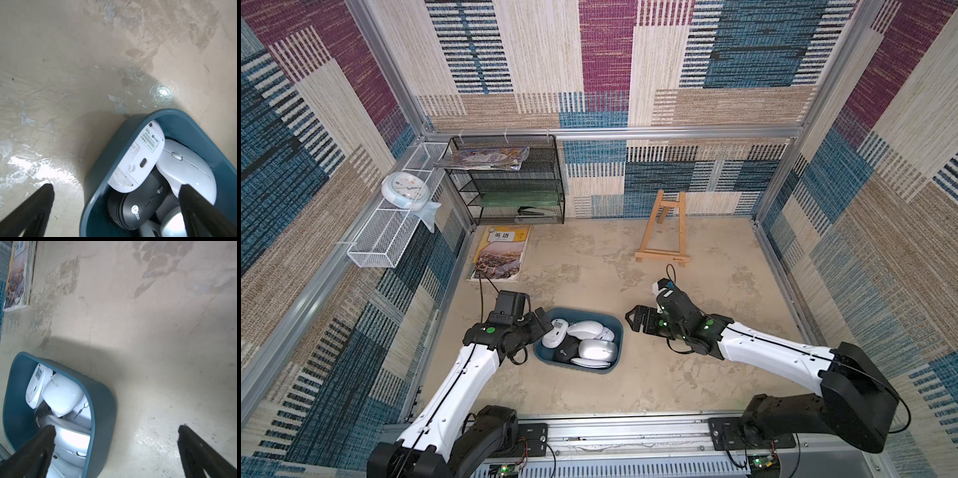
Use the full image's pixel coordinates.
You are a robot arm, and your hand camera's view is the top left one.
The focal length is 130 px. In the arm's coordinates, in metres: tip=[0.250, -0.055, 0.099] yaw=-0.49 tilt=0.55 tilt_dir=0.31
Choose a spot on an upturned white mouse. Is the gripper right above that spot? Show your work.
Upturned white mouse: pixel (140, 156)
Going straight down, the gripper lands at: (92, 151)
Offset right in the picture ≈ 0.051 m
Offset up in the picture ≈ -0.002 m
Picture right, in the arm's axes = (cos(yaw), sin(yaw)) = (cos(-0.49), sin(-0.49)) = (0.882, -0.471)
Picture up, in the arm's axes = (-sin(yaw), cos(yaw)) = (0.471, 0.882)
Move = offset right · picture right + offset up · picture up = 0.051 · (0.882, -0.471) + (-0.002) · (0.471, 0.882) = (0.044, -0.026) m
Target = tip + move = (0.250, -0.055) + (0.044, -0.026) = (0.294, -0.081) m
Length of the move = √(0.044² + (-0.026)²) = 0.051 m
Lined up (within 0.02 m)? 0.051 ≥ 0.02, so no
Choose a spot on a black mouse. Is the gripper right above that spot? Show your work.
Black mouse: pixel (138, 207)
Going straight down, the gripper lands at: (92, 151)
Offset right in the picture ≈ 0.051 m
Offset up in the picture ≈ -0.066 m
Picture right, in the arm's axes = (cos(yaw), sin(yaw)) = (cos(-0.49), sin(-0.49)) = (0.882, -0.471)
Picture up, in the arm's axes = (-sin(yaw), cos(yaw)) = (0.471, 0.882)
Move = offset right · picture right + offset up · picture up = 0.051 · (0.882, -0.471) + (-0.066) · (0.471, 0.882) = (0.014, -0.082) m
Target = tip + move = (0.250, -0.055) + (0.014, -0.082) = (0.264, -0.137) m
Length of the move = √(0.014² + (-0.082)²) = 0.083 m
Lined up (within 0.02 m)? 0.083 ≥ 0.02, so no
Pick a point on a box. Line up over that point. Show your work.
Box: pixel (230, 170)
Going straight down, the gripper lands at: (92, 151)
Offset right in the picture ≈ 0.172 m
Offset up in the picture ≈ -0.027 m
Picture right, in the arm's axes = (cos(yaw), sin(yaw)) = (cos(-0.49), sin(-0.49)) = (0.882, -0.471)
Picture up, in the arm's axes = (-sin(yaw), cos(yaw)) = (0.471, 0.882)
Move = offset right · picture right + offset up · picture up = 0.172 · (0.882, -0.471) + (-0.027) · (0.471, 0.882) = (0.139, -0.105) m
Target = tip + move = (0.250, -0.055) + (0.139, -0.105) = (0.389, -0.160) m
Length of the move = √(0.139² + (-0.105)²) = 0.174 m
Lined up already (within 0.02 m)? 0.174 ≥ 0.02, so no
